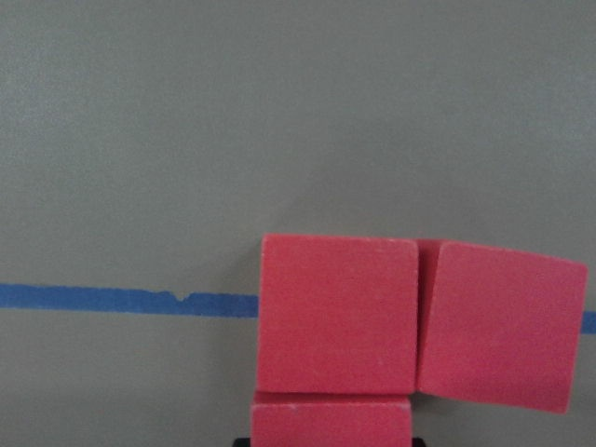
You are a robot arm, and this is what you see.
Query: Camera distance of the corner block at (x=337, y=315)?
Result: 14.0 cm
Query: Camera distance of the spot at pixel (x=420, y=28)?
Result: 19.4 cm
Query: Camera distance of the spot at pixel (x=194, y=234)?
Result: 18.5 cm
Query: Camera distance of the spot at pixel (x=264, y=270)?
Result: 13.9 cm
